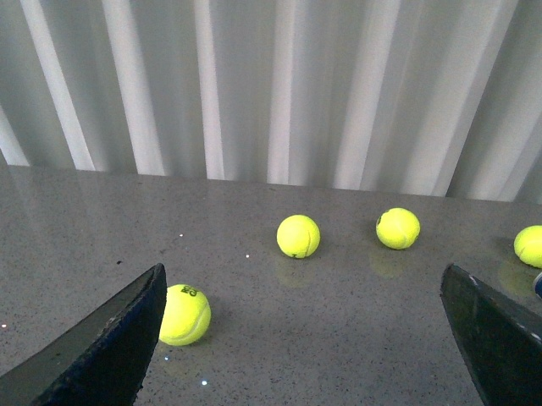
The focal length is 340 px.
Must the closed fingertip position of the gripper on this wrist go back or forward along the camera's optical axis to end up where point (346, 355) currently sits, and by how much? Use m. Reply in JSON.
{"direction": "forward", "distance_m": 0.287}

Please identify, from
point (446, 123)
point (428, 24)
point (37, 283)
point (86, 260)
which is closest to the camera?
point (37, 283)

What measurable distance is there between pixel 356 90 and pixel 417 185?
25.6cm

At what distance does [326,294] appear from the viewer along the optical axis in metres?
0.470

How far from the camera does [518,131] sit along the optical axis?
2.095ft

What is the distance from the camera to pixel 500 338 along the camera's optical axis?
0.077 metres

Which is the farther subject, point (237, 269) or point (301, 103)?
point (301, 103)

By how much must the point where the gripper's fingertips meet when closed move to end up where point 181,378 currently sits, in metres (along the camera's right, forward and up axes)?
(-0.102, 0.251, -0.158)

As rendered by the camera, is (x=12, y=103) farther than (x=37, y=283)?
Yes

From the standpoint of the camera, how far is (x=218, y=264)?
50.9 cm

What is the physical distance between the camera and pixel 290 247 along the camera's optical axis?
1.663 ft

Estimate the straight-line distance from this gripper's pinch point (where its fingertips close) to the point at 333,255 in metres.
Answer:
0.455

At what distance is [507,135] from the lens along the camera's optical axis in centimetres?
65.2

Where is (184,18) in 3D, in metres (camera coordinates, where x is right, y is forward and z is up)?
(-0.151, 0.585, 0.332)

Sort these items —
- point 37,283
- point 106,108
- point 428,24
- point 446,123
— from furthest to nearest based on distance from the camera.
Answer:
point 106,108
point 446,123
point 428,24
point 37,283

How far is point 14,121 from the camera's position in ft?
2.304

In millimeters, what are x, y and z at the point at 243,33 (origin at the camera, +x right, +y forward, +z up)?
(-48, 592, 308)

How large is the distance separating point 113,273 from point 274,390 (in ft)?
0.913

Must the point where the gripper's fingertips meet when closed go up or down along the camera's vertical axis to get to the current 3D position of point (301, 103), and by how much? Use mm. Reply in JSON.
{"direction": "up", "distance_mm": 220}

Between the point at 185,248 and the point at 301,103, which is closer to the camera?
the point at 185,248

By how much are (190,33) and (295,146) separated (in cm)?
28.3

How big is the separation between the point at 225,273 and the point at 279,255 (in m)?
0.093

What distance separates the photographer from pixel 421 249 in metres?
0.570

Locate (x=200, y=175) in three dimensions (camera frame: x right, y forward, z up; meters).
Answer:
(-0.159, 0.768, 0.074)

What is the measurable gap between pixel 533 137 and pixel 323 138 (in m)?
0.399

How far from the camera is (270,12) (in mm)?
566

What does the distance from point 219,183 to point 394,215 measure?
14.46 inches
